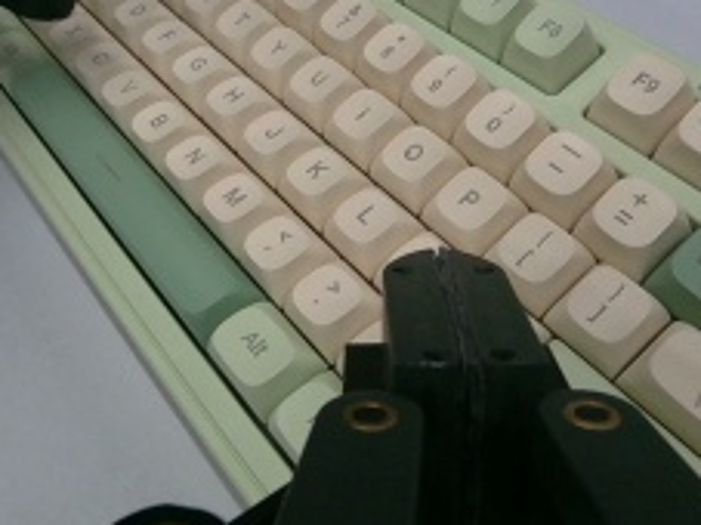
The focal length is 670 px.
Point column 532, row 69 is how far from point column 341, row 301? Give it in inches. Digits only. 3.0
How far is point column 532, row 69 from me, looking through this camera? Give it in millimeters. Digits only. 163
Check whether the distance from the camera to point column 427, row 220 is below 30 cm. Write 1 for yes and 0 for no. 1
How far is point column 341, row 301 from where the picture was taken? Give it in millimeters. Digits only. 142
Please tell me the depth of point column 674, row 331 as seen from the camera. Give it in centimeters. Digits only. 12.4
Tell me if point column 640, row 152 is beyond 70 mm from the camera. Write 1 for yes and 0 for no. 1
